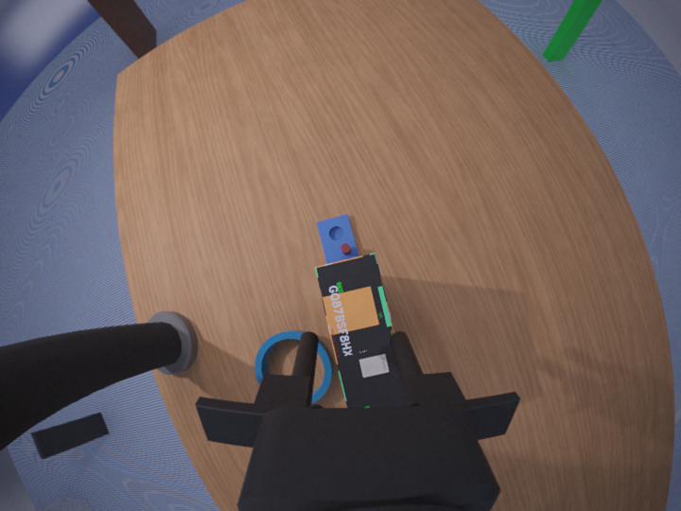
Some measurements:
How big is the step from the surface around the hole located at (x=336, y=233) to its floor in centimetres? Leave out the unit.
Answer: 0.7
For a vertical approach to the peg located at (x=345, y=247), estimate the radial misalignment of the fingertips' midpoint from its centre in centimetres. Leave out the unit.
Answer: 8.6
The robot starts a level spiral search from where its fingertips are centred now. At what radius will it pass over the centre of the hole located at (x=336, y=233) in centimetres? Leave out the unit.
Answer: 11.0
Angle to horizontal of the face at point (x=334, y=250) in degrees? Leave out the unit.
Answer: 0
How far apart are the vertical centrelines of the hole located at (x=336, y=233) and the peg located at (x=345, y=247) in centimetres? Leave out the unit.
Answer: 2.5
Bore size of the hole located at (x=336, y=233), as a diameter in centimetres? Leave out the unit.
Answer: 1.8
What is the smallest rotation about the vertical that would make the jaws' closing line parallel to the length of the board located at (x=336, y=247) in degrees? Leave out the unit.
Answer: 75
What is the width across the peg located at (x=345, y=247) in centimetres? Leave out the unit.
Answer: 1.1
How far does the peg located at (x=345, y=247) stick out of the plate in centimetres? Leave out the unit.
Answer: 2.0
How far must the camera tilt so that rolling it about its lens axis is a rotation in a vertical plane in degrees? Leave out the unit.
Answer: 79
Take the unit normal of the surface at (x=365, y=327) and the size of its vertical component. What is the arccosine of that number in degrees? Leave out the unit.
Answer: 0
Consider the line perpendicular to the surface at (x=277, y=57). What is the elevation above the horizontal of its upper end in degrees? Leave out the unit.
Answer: 90
